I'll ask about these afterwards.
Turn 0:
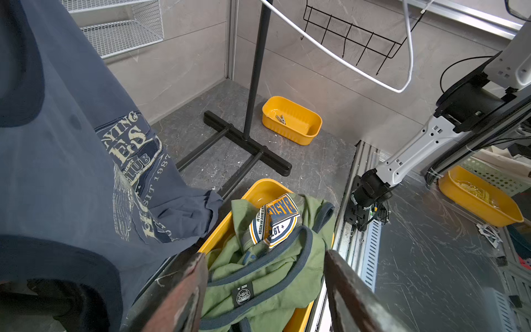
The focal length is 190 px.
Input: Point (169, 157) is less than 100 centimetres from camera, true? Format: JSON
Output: {"value": true}
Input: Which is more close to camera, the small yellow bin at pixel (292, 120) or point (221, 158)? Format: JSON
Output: {"value": "point (221, 158)"}
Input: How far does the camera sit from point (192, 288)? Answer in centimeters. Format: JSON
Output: {"value_cm": 7.5}
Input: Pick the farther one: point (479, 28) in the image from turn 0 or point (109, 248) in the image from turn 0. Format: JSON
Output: {"value": "point (479, 28) in the image from turn 0"}
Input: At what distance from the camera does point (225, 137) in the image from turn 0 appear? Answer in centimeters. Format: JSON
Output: {"value_cm": 70.2}
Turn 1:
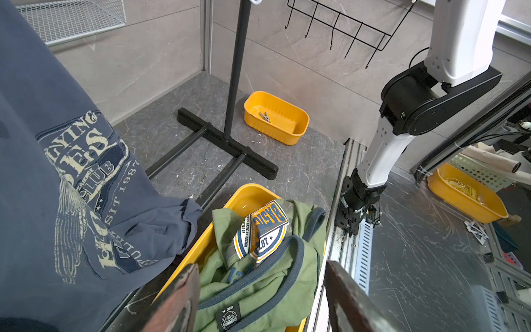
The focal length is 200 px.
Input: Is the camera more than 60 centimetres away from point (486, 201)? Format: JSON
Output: {"value": true}
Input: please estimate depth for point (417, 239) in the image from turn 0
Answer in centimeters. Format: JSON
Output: {"value_cm": 60.2}
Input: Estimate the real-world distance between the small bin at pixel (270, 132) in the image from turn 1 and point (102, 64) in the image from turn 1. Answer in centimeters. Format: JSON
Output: {"value_cm": 52.5}
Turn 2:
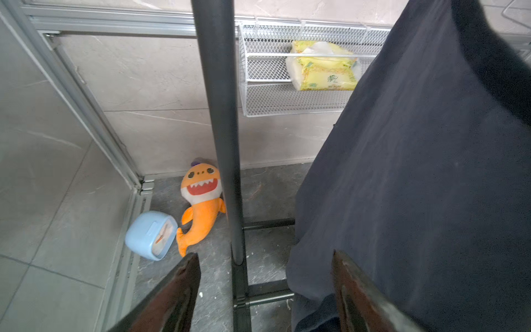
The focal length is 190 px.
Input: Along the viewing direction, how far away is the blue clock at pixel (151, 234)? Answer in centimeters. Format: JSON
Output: {"value_cm": 41.5}
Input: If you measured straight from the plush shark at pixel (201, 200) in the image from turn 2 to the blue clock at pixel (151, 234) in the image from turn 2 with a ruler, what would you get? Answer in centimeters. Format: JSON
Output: {"value_cm": 13.0}
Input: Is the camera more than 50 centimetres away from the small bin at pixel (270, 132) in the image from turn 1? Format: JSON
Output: {"value": true}
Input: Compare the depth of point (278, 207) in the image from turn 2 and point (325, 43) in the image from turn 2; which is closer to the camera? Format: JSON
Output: {"value": "point (325, 43) in the image from turn 2"}
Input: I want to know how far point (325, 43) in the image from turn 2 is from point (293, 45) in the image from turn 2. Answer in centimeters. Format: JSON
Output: {"value_cm": 6.2}
